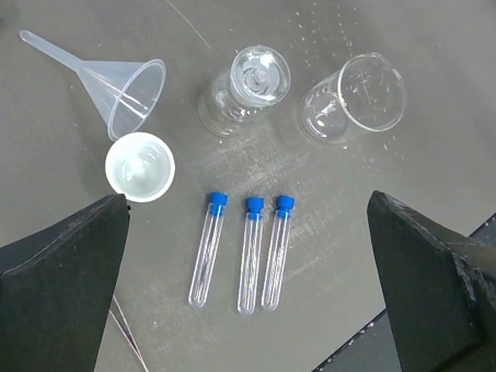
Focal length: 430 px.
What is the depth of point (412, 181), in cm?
38.9
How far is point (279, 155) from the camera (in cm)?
35.4
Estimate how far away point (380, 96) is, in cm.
36.2
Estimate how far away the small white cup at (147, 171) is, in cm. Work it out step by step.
Actual size ≈ 4.6 cm
Edges: (110, 147), (170, 186)
Apparent size = √((170 - 110)² + (186 - 147)²) = 72 px
Depth = focal length × actual size / apparent size = 430 × 4.6 / 72 = 27.5 cm
